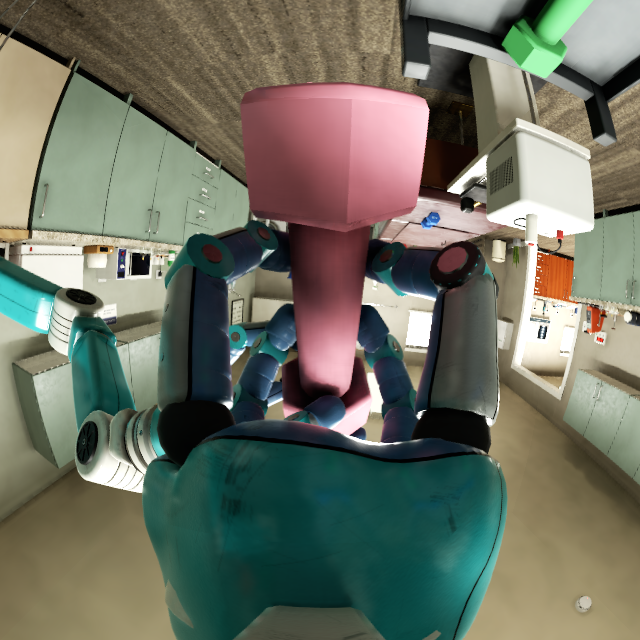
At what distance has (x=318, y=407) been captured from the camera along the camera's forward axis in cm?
12.5

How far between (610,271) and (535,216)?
88.95 inches

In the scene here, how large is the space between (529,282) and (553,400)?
190.7cm

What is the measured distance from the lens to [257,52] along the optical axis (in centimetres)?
84.2

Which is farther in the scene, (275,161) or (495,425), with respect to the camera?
(495,425)

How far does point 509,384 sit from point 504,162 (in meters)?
4.542

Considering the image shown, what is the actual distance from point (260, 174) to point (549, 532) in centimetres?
237.6

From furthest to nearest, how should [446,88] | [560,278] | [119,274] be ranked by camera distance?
[560,278] > [119,274] > [446,88]

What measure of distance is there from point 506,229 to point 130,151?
4.386m

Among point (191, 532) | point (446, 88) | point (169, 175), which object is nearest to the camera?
point (191, 532)

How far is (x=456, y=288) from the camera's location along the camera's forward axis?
0.060m

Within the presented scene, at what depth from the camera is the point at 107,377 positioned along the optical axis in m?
0.247

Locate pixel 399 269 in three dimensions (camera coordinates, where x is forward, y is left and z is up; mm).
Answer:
(82, -24, 15)

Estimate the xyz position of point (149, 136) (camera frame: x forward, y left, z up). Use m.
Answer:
(1.262, 1.039, 1.118)

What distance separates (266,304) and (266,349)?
15.400 feet

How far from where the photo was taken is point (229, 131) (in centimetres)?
166.3

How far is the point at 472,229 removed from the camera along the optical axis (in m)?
1.483

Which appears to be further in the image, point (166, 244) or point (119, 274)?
point (166, 244)

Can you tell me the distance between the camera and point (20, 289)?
26.6cm

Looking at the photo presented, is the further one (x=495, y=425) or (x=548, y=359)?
(x=548, y=359)

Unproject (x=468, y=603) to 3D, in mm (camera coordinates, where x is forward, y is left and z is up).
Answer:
(25, -24, -47)

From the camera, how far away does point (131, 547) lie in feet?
3.051

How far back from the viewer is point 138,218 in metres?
1.386
